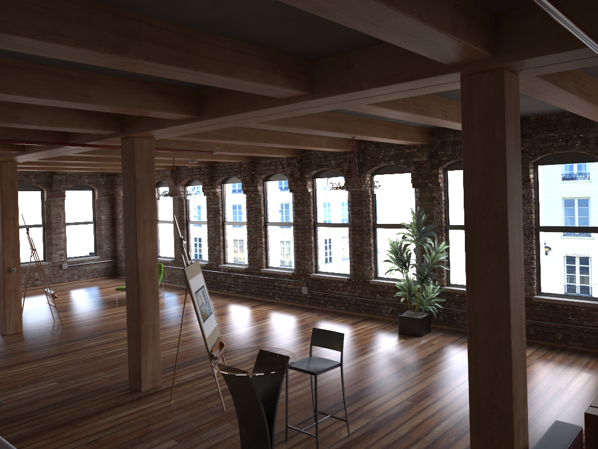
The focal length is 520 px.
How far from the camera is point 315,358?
510 centimetres

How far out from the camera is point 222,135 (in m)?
7.26

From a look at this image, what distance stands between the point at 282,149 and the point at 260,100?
5723 millimetres

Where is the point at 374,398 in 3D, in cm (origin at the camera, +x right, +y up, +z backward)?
(85, -223, -585)

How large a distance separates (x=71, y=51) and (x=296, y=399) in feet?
14.8

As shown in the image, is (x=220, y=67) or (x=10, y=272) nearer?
(x=220, y=67)

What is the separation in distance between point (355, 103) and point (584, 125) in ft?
14.8

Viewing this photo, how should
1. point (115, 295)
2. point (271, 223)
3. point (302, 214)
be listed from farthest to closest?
point (115, 295) > point (271, 223) > point (302, 214)

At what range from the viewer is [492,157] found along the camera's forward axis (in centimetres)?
335

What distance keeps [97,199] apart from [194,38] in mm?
13493

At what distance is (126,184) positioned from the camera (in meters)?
6.34

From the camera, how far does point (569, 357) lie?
706 cm

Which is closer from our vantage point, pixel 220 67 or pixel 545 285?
pixel 220 67

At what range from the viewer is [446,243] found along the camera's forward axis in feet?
27.8

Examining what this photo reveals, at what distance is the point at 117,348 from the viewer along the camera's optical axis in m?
8.16

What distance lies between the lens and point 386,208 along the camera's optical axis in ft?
31.8

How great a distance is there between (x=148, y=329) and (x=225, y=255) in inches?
252

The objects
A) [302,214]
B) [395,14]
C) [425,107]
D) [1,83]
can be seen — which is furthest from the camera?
[302,214]

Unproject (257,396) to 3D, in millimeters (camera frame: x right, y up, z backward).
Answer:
(-337, -1602, -4229)

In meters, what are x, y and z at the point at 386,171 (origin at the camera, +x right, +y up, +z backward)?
(1.63, 0.55, -9.61)

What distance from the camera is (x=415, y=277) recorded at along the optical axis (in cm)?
844

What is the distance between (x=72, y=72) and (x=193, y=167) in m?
9.04

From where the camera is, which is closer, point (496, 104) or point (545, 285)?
point (496, 104)
